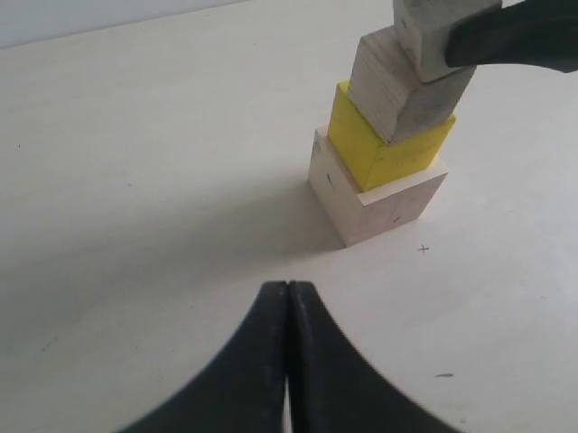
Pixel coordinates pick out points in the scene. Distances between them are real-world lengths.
Distance (the point at column 397, row 341, the point at column 210, row 305) ... 15.4 centimetres
the point at column 210, row 305 distance from lens ... 36.7 centimetres
camera-to-point at column 107, row 232 distance ... 39.7 centimetres
camera-to-point at column 397, row 341 distance ... 35.8 centimetres
distance camera to the point at column 427, row 176 ... 34.6 centimetres
the point at column 477, row 419 range from camera ... 33.1 centimetres
the point at column 199, row 281 camera distance ... 37.6 centimetres
